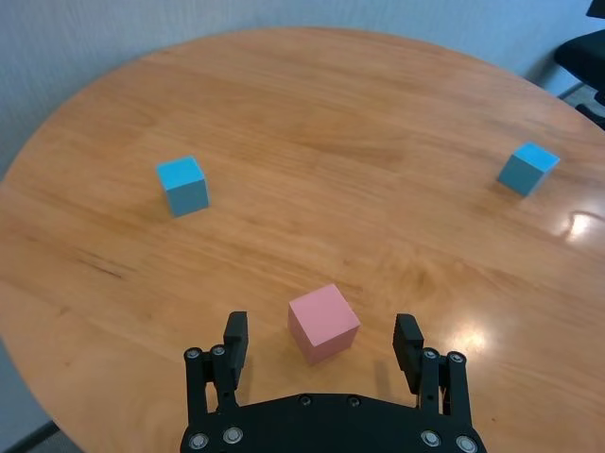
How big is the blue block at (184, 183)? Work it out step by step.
True size ≈ 4.1 cm
Opposite edges: (176, 160), (193, 210)
Size in the image = sqrt((193 - 176)^2 + (210 - 160)^2) = 53 px
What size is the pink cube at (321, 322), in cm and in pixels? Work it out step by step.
True size ≈ 3.8 cm
Opposite edges: (293, 337), (351, 308)
Size in the image = sqrt((351 - 293)^2 + (337 - 308)^2) = 65 px
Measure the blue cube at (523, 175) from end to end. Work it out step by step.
True size ≈ 4.3 cm
Opposite edges: (513, 190), (542, 148)
Size in the image = sqrt((542 - 513)^2 + (190 - 148)^2) = 51 px
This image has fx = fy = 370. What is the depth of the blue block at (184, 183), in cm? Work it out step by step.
Depth = focal length * true size / size in the image = 370 * 4.1 / 53 = 28.6 cm
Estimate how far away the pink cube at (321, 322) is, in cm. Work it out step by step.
Depth = focal length * true size / size in the image = 370 * 3.8 / 65 = 21.6 cm
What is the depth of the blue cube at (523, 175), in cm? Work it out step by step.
Depth = focal length * true size / size in the image = 370 * 4.3 / 51 = 31.2 cm
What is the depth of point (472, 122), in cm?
40.2
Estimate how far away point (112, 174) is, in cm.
32.0
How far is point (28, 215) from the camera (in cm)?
28.4
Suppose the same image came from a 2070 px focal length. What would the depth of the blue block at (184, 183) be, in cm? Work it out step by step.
Depth = focal length * true size / size in the image = 2070 * 4.1 / 53 = 160.1 cm
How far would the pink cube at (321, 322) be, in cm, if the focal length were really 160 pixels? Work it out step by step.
Depth = focal length * true size / size in the image = 160 * 3.8 / 65 = 9.4 cm
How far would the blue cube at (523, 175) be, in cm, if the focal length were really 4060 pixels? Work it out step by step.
Depth = focal length * true size / size in the image = 4060 * 4.3 / 51 = 342.3 cm
